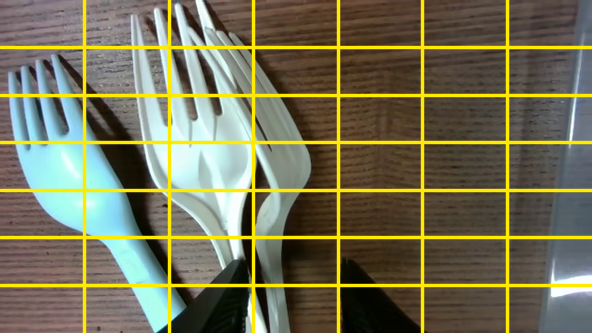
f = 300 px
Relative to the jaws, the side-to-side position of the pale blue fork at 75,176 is six centimetres to the left.
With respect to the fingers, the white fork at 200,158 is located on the left.
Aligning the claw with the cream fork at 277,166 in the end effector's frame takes zero centimetres to the left and four centimetres up.
